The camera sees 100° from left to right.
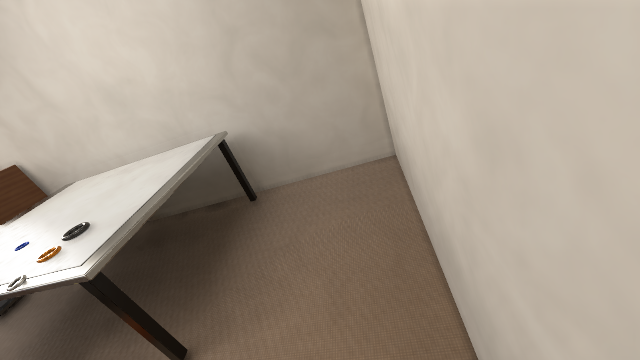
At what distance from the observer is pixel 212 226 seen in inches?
101.41

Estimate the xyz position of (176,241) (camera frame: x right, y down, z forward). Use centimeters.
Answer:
(-137.5, 58.9, 257.0)

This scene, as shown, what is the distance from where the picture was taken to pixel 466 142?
515 millimetres

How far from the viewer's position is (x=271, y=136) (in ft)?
8.251

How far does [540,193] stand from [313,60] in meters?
2.099

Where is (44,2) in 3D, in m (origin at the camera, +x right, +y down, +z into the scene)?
(-2.106, -1.357, 2.051)

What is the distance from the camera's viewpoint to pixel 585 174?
0.235 metres

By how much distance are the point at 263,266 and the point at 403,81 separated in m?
1.472

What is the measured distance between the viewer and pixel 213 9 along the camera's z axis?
6.579 ft

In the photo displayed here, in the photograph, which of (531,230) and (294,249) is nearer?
(531,230)

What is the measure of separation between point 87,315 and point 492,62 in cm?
292.6

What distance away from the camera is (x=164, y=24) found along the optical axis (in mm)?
2079

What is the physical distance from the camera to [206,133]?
254.1 cm

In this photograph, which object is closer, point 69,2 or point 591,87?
point 591,87

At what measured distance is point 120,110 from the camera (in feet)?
8.115

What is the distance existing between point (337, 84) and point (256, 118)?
78.5 centimetres

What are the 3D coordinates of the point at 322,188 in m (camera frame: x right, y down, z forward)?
(0.023, 0.078, 2.471)

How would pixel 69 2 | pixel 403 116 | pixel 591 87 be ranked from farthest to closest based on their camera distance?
pixel 69 2, pixel 403 116, pixel 591 87

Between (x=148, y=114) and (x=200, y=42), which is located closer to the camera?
(x=200, y=42)

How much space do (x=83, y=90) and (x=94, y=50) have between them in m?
0.412

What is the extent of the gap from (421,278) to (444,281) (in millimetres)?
109

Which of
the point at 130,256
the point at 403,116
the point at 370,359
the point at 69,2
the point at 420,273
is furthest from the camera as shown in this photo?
the point at 130,256

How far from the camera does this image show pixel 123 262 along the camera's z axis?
2.580 m
